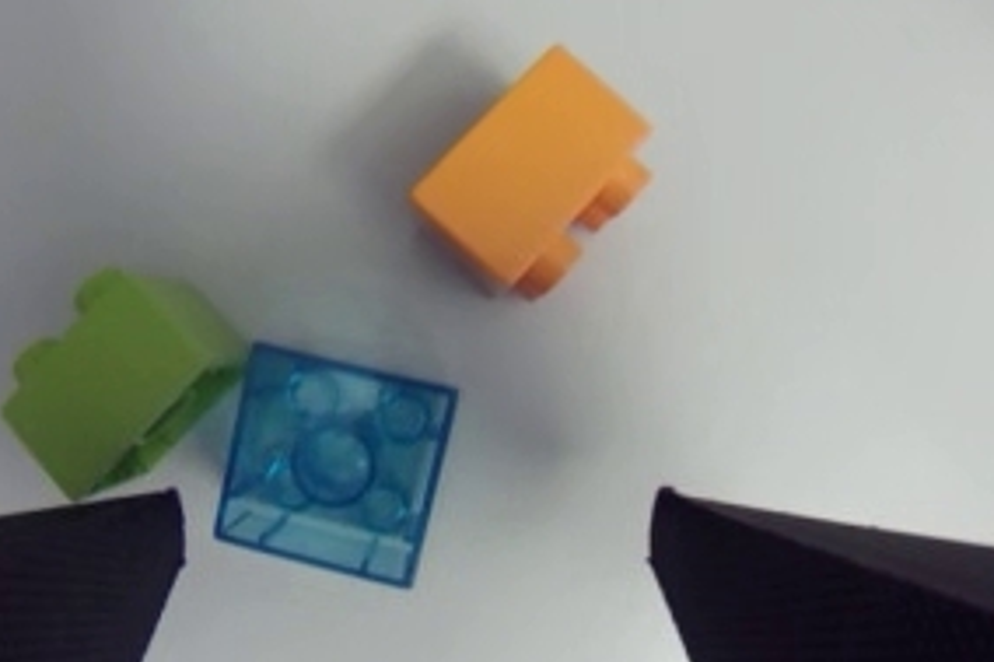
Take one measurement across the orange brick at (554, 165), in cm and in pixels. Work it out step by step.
Actual size ≈ 3.2 cm
Opposite edges: (465, 255), (621, 99)
Size in pixels = √((621 - 465)² + (255 - 99)²) = 221 px
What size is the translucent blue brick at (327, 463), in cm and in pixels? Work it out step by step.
Actual size ≈ 3.1 cm
Opposite edges: (233, 441), (433, 489)
Size in pixels = √((433 - 233)² + (489 - 441)²) = 206 px
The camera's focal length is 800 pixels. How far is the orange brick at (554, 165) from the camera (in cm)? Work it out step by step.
Distance = focal length × actual size / size in pixels = 800 × 3.2 / 221 = 11.6 cm
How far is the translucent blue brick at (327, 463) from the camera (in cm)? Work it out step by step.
Distance = focal length × actual size / size in pixels = 800 × 3.1 / 206 = 12.0 cm
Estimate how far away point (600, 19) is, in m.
0.141
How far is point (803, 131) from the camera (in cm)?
13.9
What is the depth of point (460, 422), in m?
0.138
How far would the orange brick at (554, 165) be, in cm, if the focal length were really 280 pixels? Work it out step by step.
Distance = focal length × actual size / size in pixels = 280 × 3.2 / 221 = 4.1 cm
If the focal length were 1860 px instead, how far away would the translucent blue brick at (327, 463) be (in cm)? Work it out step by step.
Distance = focal length × actual size / size in pixels = 1860 × 3.1 / 206 = 28.0 cm
